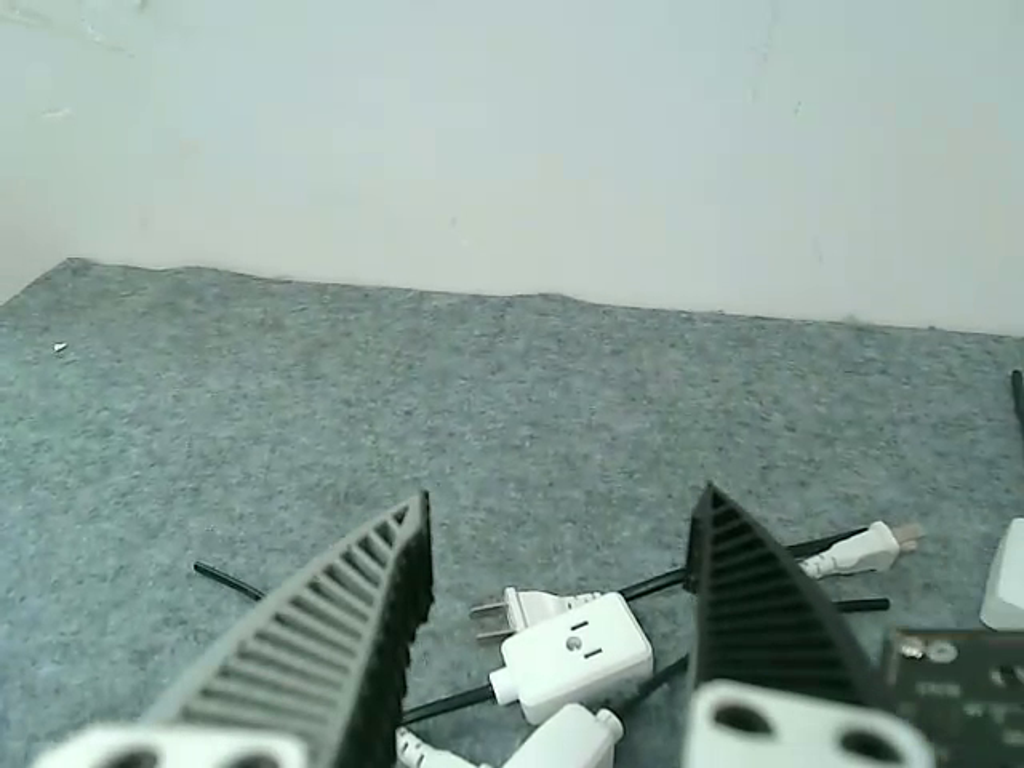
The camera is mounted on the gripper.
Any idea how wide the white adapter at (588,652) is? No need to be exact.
3 centimeters
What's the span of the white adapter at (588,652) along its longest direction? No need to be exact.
6 centimeters
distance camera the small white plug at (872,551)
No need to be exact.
29 centimeters
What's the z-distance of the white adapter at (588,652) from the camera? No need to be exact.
25 centimeters
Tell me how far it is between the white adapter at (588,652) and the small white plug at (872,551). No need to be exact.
12 centimeters
